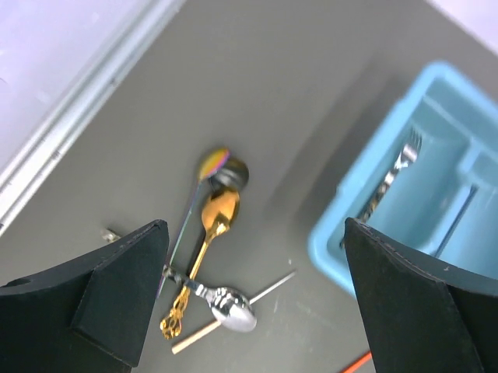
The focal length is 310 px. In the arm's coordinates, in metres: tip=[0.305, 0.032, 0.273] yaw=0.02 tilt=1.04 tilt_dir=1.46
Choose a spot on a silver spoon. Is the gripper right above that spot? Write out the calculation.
Silver spoon: pixel (229, 307)
Spot straight below the gripper: (217, 231)
Gap right in the picture ≈ 0.016 m
Gap up in the picture ≈ -0.091 m
Picture right, in the arm's axes = (cos(yaw), sin(yaw)) = (cos(0.02), sin(0.02)) = (1.000, 0.020)
Picture up, in the arm's axes = (-sin(yaw), cos(yaw)) = (-0.020, 1.000)
Move = gap right · picture right + gap up · picture up = 0.016 · (1.000, 0.020) + (-0.091) · (-0.020, 1.000) = (0.018, -0.091) m
Goal = tip + move = (0.305, 0.032) + (0.018, -0.091) = (0.323, -0.059) m
Length of the move = √(0.018² + (-0.091)²) = 0.093 m
Lined up (within 0.02 m)? 0.093 ≥ 0.02, so no
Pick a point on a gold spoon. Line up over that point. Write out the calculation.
Gold spoon: pixel (204, 249)
Spot straight below the gripper: (217, 231)
Gap right in the picture ≈ -0.015 m
Gap up in the picture ≈ -0.022 m
Picture right, in the arm's axes = (cos(yaw), sin(yaw)) = (cos(0.02), sin(0.02)) = (1.000, 0.020)
Picture up, in the arm's axes = (-sin(yaw), cos(yaw)) = (-0.020, 1.000)
Move = gap right · picture right + gap up · picture up = -0.015 · (1.000, 0.020) + (-0.022) · (-0.020, 1.000) = (-0.015, -0.022) m
Goal = tip + move = (0.305, 0.032) + (-0.015, -0.022) = (0.290, 0.010) m
Length of the move = √((-0.015)² + (-0.022)²) = 0.027 m
Already lined up (within 0.02 m)? 0.027 ≥ 0.02, so no
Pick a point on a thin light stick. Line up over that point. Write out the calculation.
Thin light stick: pixel (195, 338)
Spot straight below the gripper: (217, 231)
Gap right in the picture ≈ -0.023 m
Gap up in the picture ≈ -0.133 m
Picture right, in the arm's axes = (cos(yaw), sin(yaw)) = (cos(0.02), sin(0.02)) = (1.000, 0.020)
Picture up, in the arm's axes = (-sin(yaw), cos(yaw)) = (-0.020, 1.000)
Move = gap right · picture right + gap up · picture up = -0.023 · (1.000, 0.020) + (-0.133) · (-0.020, 1.000) = (-0.020, -0.133) m
Goal = tip + move = (0.305, 0.032) + (-0.020, -0.133) = (0.285, -0.101) m
Length of the move = √((-0.020)² + (-0.133)²) = 0.134 m
Already lined up (within 0.02 m)? 0.134 ≥ 0.02, so no
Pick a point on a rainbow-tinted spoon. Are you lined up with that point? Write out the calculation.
Rainbow-tinted spoon: pixel (214, 162)
Spot straight below the gripper: (217, 231)
Gap right in the picture ≈ -0.005 m
Gap up in the picture ≈ 0.084 m
Picture right, in the arm's axes = (cos(yaw), sin(yaw)) = (cos(0.02), sin(0.02)) = (1.000, 0.020)
Picture up, in the arm's axes = (-sin(yaw), cos(yaw)) = (-0.020, 1.000)
Move = gap right · picture right + gap up · picture up = -0.005 · (1.000, 0.020) + 0.084 · (-0.020, 1.000) = (-0.007, 0.084) m
Goal = tip + move = (0.305, 0.032) + (-0.007, 0.084) = (0.298, 0.116) m
Length of the move = √((-0.007)² + 0.084²) = 0.084 m
Lined up (within 0.02 m)? 0.084 ≥ 0.02, so no
